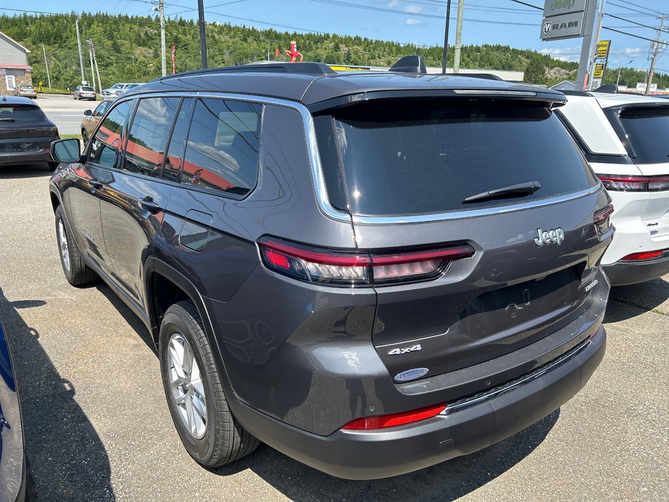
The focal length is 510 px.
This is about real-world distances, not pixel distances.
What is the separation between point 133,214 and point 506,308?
210 centimetres

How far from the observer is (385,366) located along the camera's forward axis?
1724 millimetres

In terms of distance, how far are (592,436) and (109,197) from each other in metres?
3.26

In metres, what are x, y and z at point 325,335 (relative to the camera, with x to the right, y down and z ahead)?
(-0.03, 0.29, 1.72)

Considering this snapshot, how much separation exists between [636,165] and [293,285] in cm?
346

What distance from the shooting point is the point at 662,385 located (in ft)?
11.1

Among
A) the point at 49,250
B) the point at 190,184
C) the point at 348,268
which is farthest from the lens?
the point at 49,250

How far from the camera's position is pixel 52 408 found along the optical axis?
297 cm

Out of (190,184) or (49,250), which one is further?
(49,250)

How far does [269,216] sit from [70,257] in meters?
3.45

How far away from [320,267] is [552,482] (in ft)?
5.71

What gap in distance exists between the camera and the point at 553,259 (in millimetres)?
2045

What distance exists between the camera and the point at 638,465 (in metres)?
2.62

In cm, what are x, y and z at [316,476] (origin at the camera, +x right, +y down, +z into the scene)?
(-9, 111, 250)

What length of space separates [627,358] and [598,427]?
1.06 m

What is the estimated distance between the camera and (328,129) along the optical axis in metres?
1.84

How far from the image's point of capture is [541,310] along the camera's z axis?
2139mm

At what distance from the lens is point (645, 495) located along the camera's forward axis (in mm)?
2414

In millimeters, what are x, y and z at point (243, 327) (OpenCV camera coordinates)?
(-347, 292, 1926)

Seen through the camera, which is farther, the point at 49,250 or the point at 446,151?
the point at 49,250

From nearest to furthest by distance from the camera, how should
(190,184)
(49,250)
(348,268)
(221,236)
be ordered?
(348,268) → (221,236) → (190,184) → (49,250)

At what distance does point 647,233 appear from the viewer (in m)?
3.96

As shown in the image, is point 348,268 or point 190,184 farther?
point 190,184
